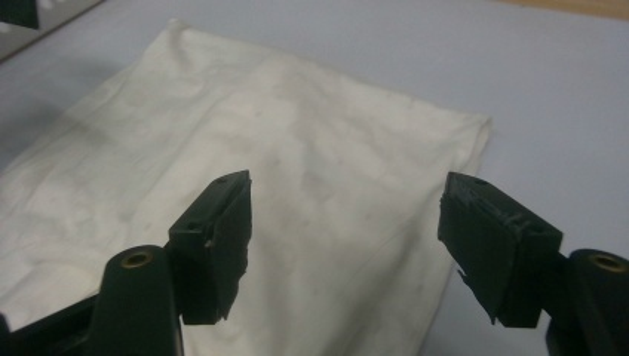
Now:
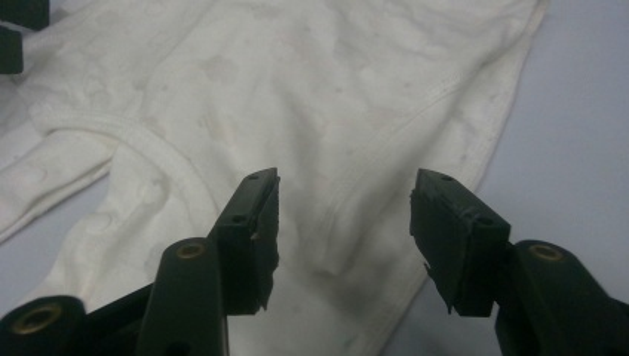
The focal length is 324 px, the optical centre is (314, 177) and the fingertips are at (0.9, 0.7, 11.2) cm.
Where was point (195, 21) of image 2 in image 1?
[175, 148]
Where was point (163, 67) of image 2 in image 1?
[147, 203]
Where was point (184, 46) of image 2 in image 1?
[166, 181]
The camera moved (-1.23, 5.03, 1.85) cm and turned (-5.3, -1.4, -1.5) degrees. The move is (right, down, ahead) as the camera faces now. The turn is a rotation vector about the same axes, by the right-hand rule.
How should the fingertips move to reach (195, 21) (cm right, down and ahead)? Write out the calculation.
Match in image 1: (175, 148)
Lens distortion: small
With the camera's turn undone = (175, 148) rotated by (5.3, 1.4, 1.5) degrees = (184, 114)
Shift in y = 114 - 21 = 93 px
Pixels from centre = 114 - 177 = -63 px
Depth = (focal length × move down - pixels from centre × move ahead) / shift = (324 × 5.03 - (-63) × 1.85) / 93 = (1629.72 - (-116.55)) / 93 = 1746.27 / 93 = 18.8 cm
Right of the camera ≈ -7.0 cm
Down from the camera ≈ -9.2 cm
Offset = (right, down, depth) - fingertips = (-7.0, -9.2, 18.8) - (0.9, 0.7, 11.2) = (-7.9, -9.9, 7.6) cm
Between the fingers? no
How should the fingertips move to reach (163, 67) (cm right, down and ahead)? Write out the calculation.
Match in image 1: (147, 203)
Lens distortion: small
With the camera's turn undone = (147, 203) rotated by (5.3, 1.4, 1.5) degrees = (157, 169)
Shift in y = 169 - 67 = 102 px
Pixels from centre = 169 - 177 = -8 px
Depth = (focal length × move down - pixels from centre × move ahead) / shift = (324 × 5.03 - (-8) × 1.85) / 102 = (1629.72 - (-14.8)) / 102 = 1644.52 / 102 = 16.1 cm
Right of the camera = (x - centre x) × depth / focal length = (163 - 314) × 16.1 / 324 = -7.5 cm
Down from the camera = (y - centre y) × depth / focal length = (67 - 177) × 16.1 / 324 = -5.5 cm
Offset = (right, down, depth) - fingertips = (-7.5, -5.5, 16.1) - (0.9, 0.7, 11.2) = (-8.4, -6.2, 4.9) cm
Between the fingers? no
